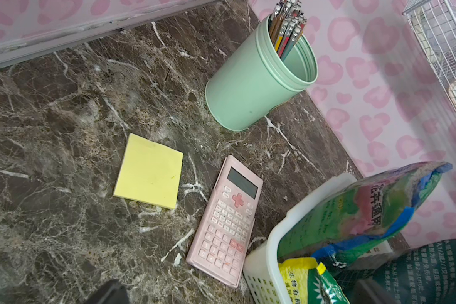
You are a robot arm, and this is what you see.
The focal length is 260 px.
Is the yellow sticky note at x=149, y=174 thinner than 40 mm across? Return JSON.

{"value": false}

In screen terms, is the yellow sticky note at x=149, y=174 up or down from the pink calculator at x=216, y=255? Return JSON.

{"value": "up"}

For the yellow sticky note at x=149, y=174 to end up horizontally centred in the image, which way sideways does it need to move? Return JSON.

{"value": "right"}

